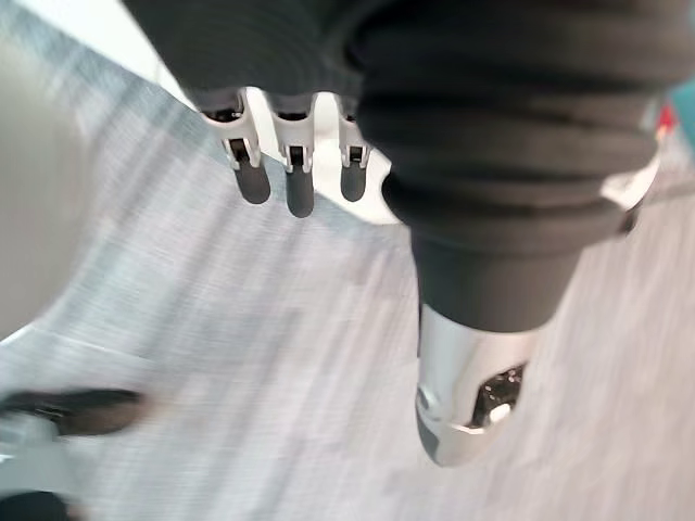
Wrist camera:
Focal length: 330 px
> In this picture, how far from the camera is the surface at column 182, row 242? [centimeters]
53.1
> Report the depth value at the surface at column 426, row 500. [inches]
32.4
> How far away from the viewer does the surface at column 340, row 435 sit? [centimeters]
68.1
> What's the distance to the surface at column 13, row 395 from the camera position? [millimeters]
420
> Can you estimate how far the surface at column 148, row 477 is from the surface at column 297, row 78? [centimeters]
64.1
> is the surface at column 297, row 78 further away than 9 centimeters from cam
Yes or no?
No
